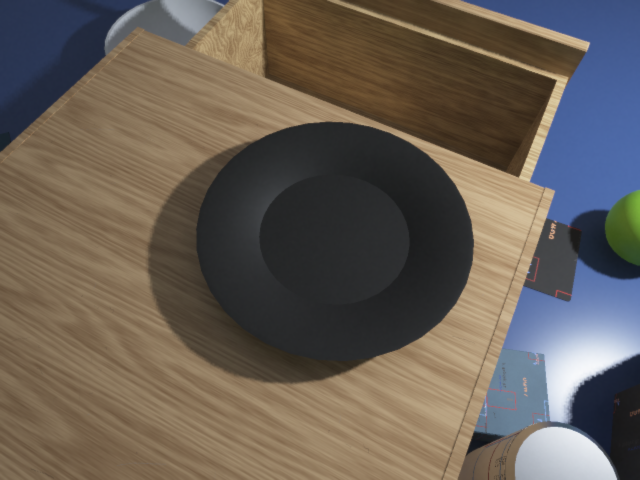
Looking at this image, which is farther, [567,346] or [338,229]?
[567,346]

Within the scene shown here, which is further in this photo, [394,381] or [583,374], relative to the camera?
[583,374]

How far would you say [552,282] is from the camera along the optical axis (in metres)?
0.477

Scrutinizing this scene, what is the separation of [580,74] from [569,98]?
0.160 feet

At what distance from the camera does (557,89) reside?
1.394ft

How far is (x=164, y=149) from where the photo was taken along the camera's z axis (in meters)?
0.334

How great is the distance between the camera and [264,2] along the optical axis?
51.5 centimetres

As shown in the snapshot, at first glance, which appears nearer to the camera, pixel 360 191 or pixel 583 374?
pixel 360 191

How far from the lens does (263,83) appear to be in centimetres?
36.7

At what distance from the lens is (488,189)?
12.77 inches

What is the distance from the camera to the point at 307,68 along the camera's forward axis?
560mm

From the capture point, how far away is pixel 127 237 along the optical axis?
0.983ft

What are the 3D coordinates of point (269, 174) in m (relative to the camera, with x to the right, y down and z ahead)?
(-0.032, -0.041, 0.313)

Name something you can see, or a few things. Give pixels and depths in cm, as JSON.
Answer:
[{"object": "plate", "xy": [334, 241], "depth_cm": 29.7}]

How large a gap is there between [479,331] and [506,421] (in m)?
0.150

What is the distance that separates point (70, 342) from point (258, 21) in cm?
38.9

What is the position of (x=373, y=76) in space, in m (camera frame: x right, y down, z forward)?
(0.056, -0.172, 0.524)

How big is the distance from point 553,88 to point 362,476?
359mm
